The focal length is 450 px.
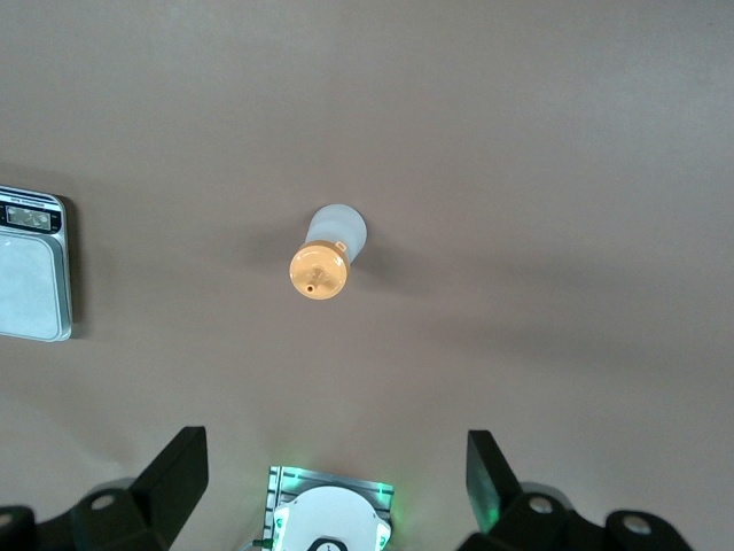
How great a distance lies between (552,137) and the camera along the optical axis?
0.503 metres

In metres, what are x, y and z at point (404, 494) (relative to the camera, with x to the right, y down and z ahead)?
(0.054, 0.339, 0.691)

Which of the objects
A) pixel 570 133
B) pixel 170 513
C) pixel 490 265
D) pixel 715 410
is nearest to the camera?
pixel 170 513

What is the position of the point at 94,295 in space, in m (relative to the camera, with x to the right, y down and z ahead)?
(-0.377, 0.025, 0.603)

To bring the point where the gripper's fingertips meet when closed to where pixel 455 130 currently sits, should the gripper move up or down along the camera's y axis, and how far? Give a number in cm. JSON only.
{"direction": "up", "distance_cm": 22.8}

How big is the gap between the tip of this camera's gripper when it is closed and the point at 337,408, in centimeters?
49.7

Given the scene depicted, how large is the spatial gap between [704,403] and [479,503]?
651 mm

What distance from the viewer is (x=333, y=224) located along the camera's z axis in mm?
479

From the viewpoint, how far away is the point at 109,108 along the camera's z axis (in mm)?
518

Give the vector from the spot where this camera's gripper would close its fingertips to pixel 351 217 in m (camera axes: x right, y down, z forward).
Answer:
(-0.011, -0.130, 0.354)

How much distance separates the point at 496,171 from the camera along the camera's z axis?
51.9 centimetres

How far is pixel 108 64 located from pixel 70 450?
58.1 centimetres

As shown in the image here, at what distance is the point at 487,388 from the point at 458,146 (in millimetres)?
330

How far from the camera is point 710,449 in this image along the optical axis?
63.1 cm

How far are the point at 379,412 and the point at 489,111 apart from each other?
1.395 ft

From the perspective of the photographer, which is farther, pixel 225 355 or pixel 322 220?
pixel 225 355

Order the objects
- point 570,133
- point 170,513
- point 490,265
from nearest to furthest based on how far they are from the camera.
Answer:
point 170,513 < point 570,133 < point 490,265

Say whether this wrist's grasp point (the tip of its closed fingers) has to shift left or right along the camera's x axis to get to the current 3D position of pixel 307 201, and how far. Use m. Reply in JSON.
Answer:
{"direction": "left", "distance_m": 0.065}

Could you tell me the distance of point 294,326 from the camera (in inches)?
23.69

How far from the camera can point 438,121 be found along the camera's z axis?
0.503m

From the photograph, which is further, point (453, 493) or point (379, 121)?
point (453, 493)

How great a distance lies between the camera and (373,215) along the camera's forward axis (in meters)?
0.544

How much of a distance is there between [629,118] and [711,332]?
0.303 meters

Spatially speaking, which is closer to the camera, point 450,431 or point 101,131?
point 101,131

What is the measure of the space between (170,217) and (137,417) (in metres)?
0.324

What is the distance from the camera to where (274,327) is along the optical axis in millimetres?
604

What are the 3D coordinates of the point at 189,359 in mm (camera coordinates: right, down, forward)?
(-256, 117, 629)
